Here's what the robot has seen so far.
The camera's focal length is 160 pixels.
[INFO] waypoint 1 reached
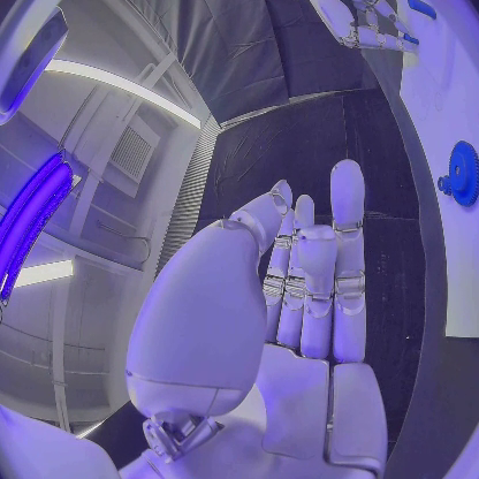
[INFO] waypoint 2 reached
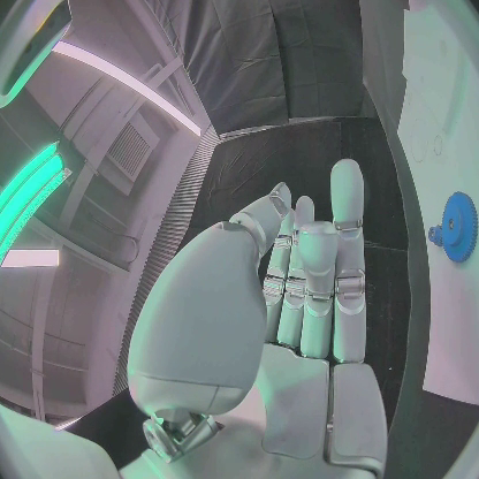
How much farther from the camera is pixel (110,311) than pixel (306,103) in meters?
0.156

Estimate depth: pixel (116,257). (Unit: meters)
1.264

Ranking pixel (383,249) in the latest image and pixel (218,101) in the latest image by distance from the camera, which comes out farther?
pixel (218,101) in the latest image

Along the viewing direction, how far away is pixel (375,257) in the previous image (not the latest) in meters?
0.511

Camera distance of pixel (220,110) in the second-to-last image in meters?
1.186

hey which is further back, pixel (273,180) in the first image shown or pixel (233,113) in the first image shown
pixel (233,113) in the first image shown

